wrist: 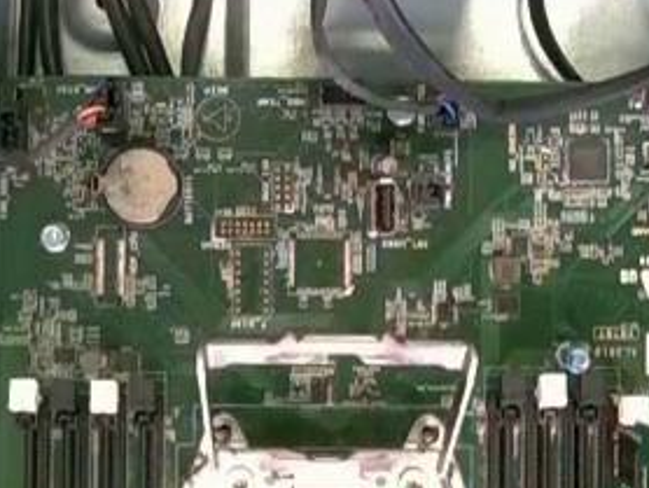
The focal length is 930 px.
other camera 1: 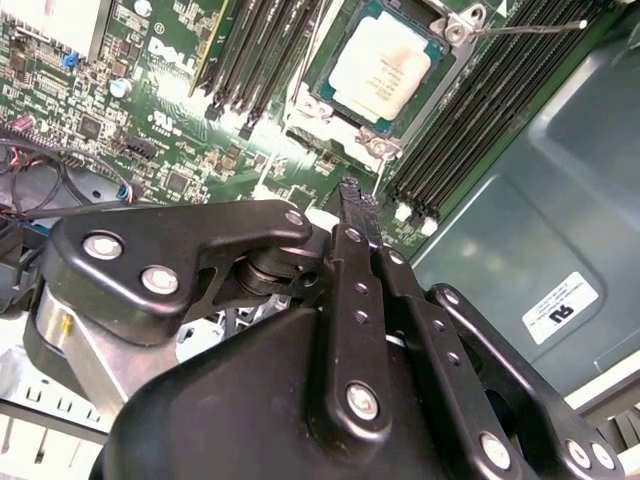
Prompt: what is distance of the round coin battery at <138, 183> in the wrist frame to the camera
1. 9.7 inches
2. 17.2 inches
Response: 1. 9.7 inches

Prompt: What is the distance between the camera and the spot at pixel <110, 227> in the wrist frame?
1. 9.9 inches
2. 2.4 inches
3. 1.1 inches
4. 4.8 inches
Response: 1. 9.9 inches

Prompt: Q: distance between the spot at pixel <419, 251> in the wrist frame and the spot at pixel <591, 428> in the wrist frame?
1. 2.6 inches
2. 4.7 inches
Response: 1. 2.6 inches

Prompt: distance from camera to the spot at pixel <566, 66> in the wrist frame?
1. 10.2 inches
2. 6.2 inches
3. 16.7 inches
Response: 1. 10.2 inches

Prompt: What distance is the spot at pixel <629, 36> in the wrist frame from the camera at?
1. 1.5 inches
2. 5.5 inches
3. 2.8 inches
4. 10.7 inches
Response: 4. 10.7 inches

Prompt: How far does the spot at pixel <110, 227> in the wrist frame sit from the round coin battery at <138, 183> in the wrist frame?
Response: 0.6 inches

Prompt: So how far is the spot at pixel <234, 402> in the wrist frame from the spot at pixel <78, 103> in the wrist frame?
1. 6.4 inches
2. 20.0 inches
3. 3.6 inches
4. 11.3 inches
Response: 3. 3.6 inches

